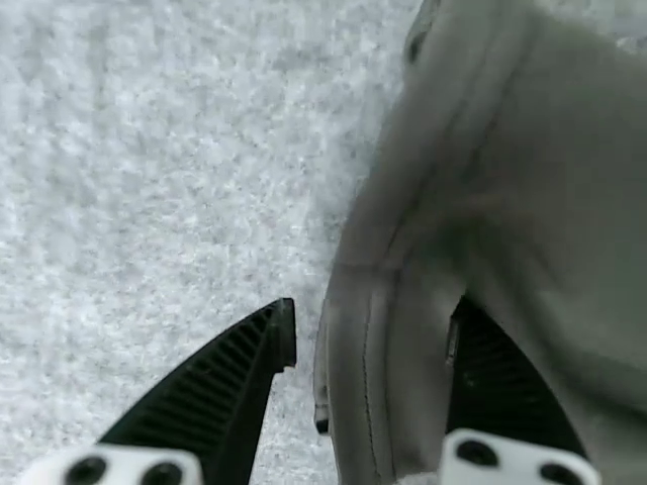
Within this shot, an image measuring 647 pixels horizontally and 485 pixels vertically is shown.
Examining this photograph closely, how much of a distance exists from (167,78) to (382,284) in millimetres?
76

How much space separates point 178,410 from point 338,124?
7.2 centimetres

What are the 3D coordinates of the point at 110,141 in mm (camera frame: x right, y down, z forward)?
(-48, -23, 110)

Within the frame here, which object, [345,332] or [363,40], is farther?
[345,332]

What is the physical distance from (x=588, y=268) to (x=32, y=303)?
16.3 cm

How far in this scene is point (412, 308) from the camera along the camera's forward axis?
132 mm

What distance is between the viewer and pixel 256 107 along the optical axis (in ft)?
0.350

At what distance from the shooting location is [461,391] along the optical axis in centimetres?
8.9

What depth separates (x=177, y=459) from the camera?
0.073 meters

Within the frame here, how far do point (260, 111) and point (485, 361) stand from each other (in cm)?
7.5

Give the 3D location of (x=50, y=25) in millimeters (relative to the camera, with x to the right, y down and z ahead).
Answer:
(-55, -45, 97)

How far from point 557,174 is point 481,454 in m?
0.071

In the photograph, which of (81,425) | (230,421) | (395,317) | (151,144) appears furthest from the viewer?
(81,425)

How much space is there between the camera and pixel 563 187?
0.113 m

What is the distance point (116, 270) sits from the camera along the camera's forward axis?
136 mm

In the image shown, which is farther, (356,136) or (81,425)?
(81,425)

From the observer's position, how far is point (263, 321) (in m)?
0.121

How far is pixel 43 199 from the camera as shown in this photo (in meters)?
0.123

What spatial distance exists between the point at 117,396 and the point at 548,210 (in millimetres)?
154

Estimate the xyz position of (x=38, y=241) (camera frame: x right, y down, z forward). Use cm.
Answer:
(-7.5, 0.1, 12.8)

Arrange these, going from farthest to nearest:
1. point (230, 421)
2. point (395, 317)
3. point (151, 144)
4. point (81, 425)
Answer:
point (81, 425) > point (395, 317) > point (151, 144) > point (230, 421)

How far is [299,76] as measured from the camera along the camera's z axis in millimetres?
104

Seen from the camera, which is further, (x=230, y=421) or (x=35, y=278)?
(x=35, y=278)
